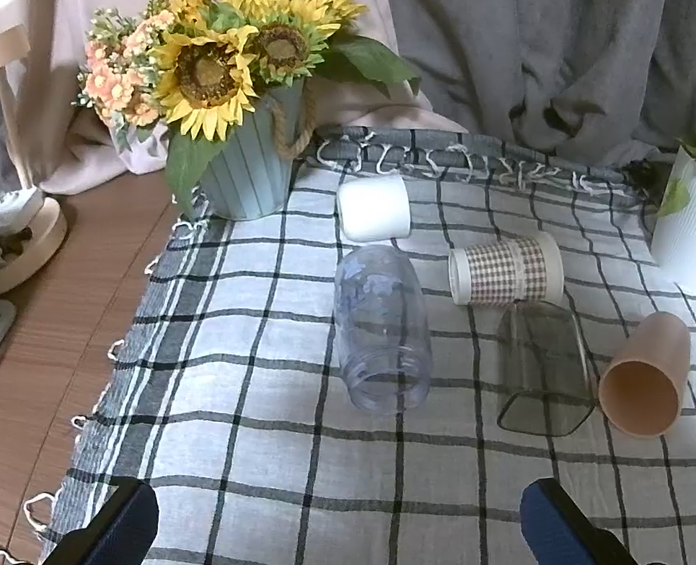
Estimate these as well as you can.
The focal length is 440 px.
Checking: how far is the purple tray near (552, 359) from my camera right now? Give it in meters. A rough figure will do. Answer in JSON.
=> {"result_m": null}
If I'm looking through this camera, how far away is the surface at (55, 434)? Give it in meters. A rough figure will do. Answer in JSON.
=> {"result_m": 0.30}
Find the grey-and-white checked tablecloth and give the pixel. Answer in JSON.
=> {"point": [272, 553]}
